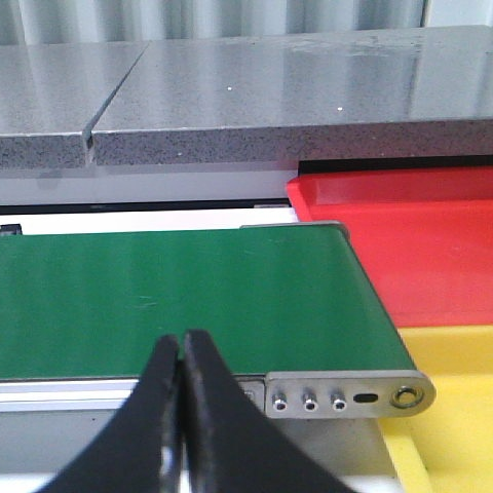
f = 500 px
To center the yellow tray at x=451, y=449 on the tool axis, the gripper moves 150 mm right and 143 mm down.
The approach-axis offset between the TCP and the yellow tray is 129 mm.
